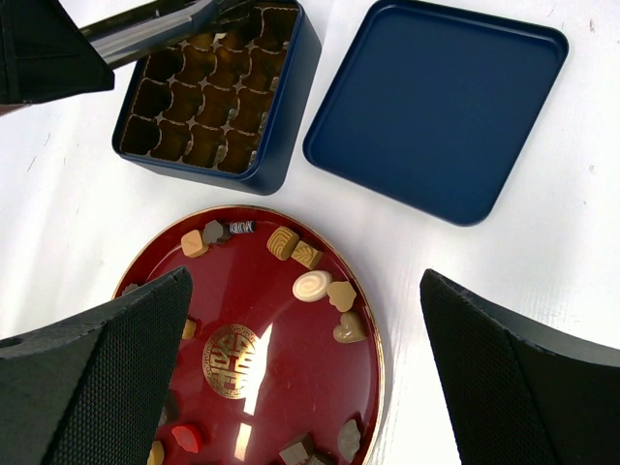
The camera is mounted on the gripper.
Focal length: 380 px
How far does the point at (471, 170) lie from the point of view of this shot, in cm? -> About 32.8 centimeters from the camera.
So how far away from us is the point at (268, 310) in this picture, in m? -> 0.364 meters.
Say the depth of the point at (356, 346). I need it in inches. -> I'd say 13.0 inches.
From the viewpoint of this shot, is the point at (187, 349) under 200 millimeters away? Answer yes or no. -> No.
